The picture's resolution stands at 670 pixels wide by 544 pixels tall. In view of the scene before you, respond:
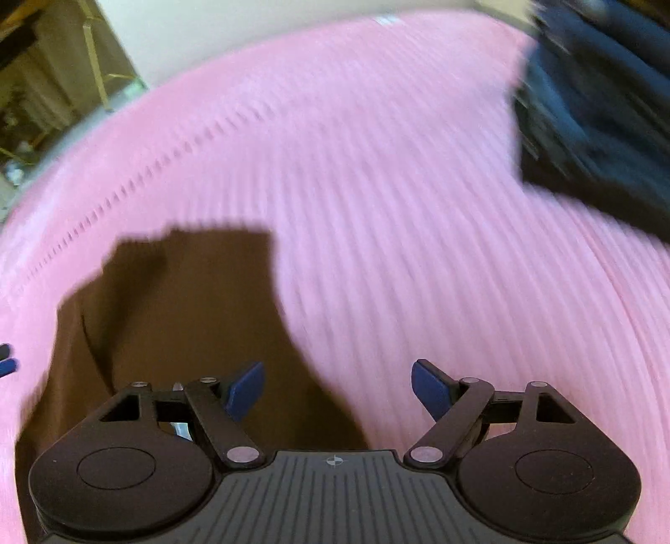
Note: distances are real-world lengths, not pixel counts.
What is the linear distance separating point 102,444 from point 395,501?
0.209ft

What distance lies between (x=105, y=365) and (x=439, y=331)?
0.985 ft

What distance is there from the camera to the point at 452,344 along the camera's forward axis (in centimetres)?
19.6

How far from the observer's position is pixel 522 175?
9.58 inches

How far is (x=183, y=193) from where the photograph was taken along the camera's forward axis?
0.349m

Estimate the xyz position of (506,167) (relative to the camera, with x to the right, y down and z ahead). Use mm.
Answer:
(167, -122, 258)

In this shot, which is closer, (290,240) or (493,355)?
(493,355)

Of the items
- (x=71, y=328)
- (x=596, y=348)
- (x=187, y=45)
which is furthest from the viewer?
(x=187, y=45)

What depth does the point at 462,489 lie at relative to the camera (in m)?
0.046

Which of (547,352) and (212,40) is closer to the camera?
(547,352)

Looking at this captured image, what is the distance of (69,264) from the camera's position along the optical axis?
36.3 centimetres

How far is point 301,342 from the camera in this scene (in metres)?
0.221

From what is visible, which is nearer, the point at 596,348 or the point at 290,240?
the point at 596,348

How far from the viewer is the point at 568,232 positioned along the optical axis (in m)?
0.211

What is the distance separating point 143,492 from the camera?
40 millimetres

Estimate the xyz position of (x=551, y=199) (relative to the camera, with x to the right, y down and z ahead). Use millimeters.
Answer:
(198, -84, 230)

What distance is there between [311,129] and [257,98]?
0.182m

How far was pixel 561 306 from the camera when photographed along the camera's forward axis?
18.6 cm

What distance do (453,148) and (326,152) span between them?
5.38 inches

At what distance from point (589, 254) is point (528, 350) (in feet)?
0.358

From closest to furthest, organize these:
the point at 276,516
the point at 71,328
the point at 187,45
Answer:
the point at 276,516 < the point at 71,328 < the point at 187,45

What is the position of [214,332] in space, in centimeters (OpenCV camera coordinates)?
(-9.6, 3.3, 23.0)

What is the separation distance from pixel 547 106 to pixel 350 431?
31.7cm
